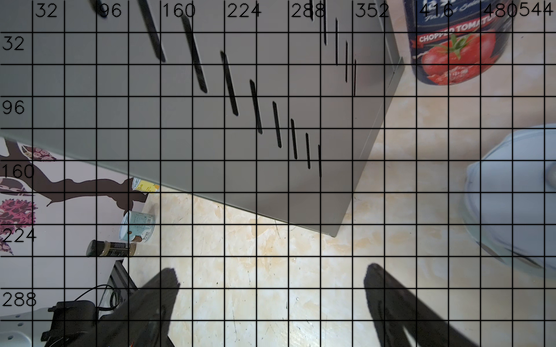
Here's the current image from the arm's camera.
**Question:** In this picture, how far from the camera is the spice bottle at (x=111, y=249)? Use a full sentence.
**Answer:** The photo places the spice bottle at (x=111, y=249) at a depth of 54.4 cm.

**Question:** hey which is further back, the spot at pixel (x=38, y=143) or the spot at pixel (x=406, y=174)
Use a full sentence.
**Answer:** From the camera's viewpoint, the farther of the spot at pixel (x=38, y=143) and the spot at pixel (x=406, y=174) is the spot at pixel (x=406, y=174).

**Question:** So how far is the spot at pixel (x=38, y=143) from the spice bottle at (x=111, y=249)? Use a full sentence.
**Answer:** Between the spot at pixel (x=38, y=143) and the spice bottle at (x=111, y=249), the distance is 64.9 cm.

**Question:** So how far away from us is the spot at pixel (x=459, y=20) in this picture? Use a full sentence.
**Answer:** In camera coordinates, the spot at pixel (x=459, y=20) has a depth of 14.7 cm.

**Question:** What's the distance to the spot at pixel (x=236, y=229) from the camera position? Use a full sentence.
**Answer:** The distance between the camera and the spot at pixel (x=236, y=229) comes out to 33.2 cm.

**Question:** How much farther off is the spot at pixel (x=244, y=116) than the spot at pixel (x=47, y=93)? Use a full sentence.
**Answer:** Taking the spot at pixel (x=47, y=93) as the reference, the spot at pixel (x=244, y=116) is farther away by 4.9 cm.

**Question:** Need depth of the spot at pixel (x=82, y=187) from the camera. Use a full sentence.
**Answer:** From the viewpoint of this photo, the spot at pixel (x=82, y=187) is 61.0 cm away.

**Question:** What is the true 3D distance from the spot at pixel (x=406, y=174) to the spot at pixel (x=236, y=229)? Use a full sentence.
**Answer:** Between the spot at pixel (x=406, y=174) and the spot at pixel (x=236, y=229), the distance is 25.6 cm.

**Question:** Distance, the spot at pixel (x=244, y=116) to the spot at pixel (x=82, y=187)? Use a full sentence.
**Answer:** The real-world distance between the spot at pixel (x=244, y=116) and the spot at pixel (x=82, y=187) is approximately 76.6 cm.

